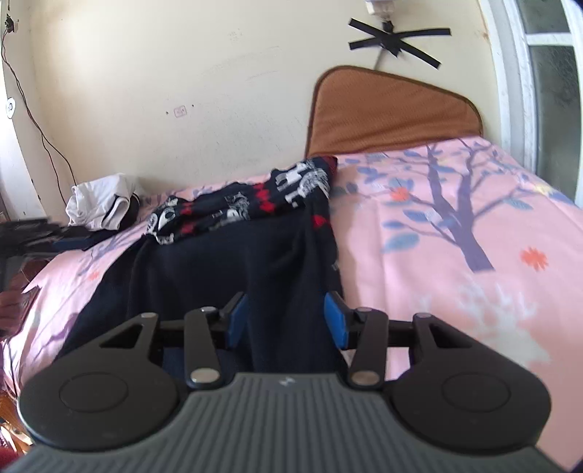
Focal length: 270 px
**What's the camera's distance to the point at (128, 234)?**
50 centimetres

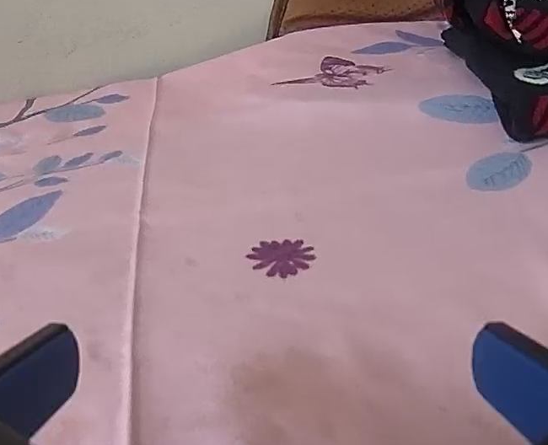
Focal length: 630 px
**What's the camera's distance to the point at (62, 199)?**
31 centimetres

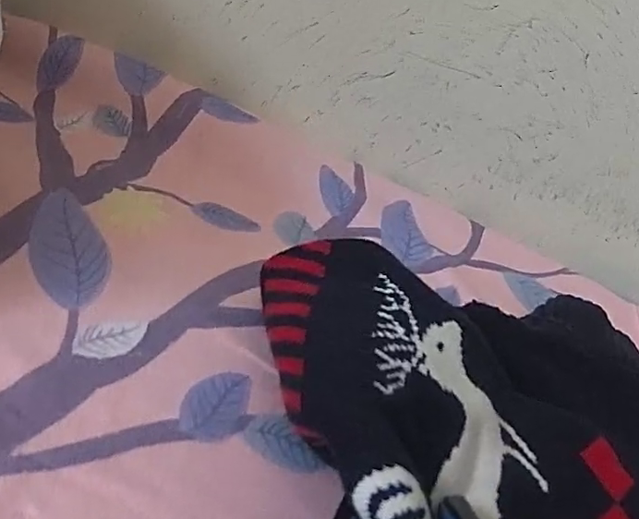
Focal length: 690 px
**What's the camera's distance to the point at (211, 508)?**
15 centimetres

